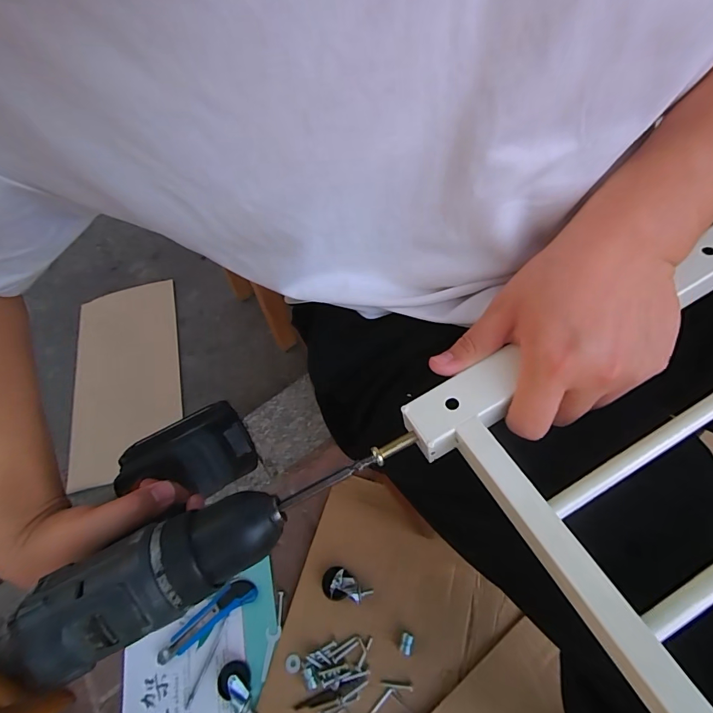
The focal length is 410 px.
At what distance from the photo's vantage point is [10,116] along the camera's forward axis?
0.178m

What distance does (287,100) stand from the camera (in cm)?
18.4

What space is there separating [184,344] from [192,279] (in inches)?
8.16

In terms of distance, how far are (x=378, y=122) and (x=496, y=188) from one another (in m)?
0.078

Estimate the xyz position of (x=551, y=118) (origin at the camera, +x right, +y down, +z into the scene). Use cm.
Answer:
(9.8, -11.9, 20.2)

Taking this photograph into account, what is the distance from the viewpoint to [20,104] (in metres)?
0.173

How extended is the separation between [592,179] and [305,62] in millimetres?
171

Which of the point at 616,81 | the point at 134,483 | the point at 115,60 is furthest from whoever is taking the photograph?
the point at 134,483

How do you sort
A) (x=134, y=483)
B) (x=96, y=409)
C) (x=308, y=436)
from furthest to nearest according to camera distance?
(x=96, y=409), (x=308, y=436), (x=134, y=483)

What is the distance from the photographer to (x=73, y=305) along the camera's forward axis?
1.018m

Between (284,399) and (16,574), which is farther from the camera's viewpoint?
(284,399)

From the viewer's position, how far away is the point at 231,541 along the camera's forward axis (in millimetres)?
227

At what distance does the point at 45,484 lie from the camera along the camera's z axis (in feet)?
0.989

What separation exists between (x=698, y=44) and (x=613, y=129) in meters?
0.042

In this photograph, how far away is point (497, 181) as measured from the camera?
0.224 m

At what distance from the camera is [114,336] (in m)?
1.045

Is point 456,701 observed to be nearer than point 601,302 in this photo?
No

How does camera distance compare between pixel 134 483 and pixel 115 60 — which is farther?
pixel 134 483

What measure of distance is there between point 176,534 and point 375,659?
0.534 meters

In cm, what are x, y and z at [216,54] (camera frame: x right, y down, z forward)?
(-5.8, -12.5, 16.5)

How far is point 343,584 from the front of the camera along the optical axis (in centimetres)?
63.2

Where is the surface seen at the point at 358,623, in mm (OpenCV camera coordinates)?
(3, 407, 630)

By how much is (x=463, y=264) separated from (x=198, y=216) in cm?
17.2
